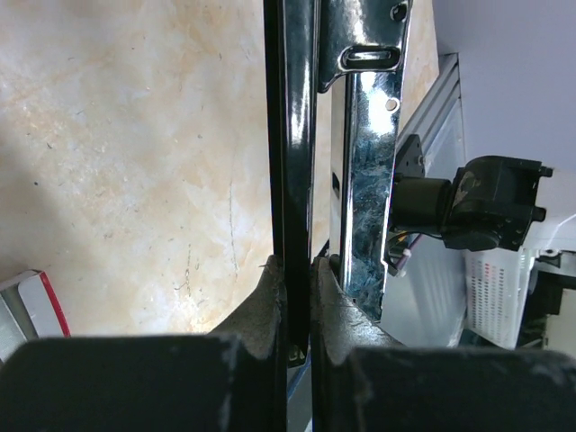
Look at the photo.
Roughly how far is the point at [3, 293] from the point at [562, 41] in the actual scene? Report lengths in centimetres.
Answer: approx 66.2cm
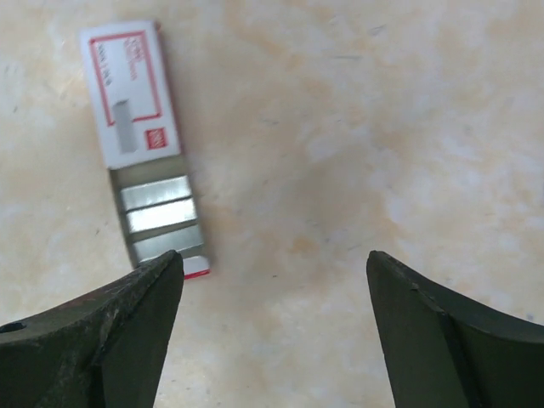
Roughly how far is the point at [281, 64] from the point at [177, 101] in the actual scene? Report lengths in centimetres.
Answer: approx 6.1cm
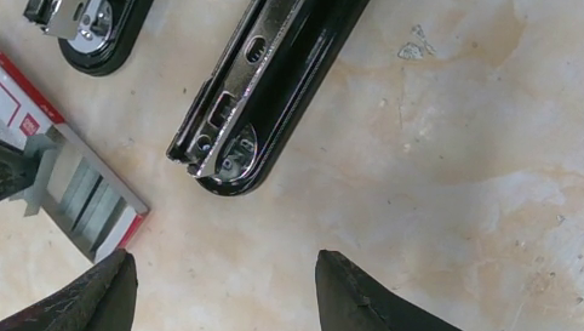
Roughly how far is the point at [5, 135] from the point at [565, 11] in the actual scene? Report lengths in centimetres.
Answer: approx 23.9cm
